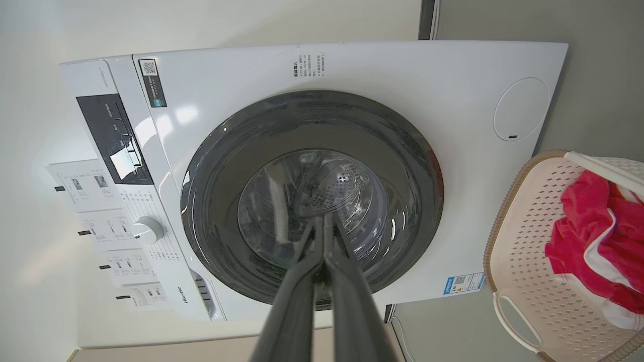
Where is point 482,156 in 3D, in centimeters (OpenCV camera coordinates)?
(31.4, -8.7, 48.3)

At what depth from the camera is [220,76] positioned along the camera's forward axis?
15.05 inches

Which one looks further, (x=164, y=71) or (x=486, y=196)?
(x=486, y=196)

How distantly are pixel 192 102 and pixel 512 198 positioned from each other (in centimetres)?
56.3

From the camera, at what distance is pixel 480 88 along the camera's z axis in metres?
0.424

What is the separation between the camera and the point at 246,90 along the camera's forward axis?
393 mm

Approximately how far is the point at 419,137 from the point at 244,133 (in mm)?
293

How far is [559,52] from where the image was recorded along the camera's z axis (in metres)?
0.414

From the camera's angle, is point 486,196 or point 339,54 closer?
point 339,54

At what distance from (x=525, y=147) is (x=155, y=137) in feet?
2.279

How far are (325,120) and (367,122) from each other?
0.068 metres

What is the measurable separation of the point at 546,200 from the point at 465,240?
18.1cm

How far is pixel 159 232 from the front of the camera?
1.699 feet

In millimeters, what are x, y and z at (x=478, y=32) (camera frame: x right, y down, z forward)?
(423, -457, 656)

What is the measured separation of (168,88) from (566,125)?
71.0 centimetres

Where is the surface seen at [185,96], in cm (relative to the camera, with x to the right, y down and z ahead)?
(-22.0, -16.8, 39.5)

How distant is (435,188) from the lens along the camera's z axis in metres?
0.476

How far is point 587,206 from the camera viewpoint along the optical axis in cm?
34.4

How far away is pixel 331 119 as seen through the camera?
1.291ft

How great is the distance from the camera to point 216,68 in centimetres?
37.7
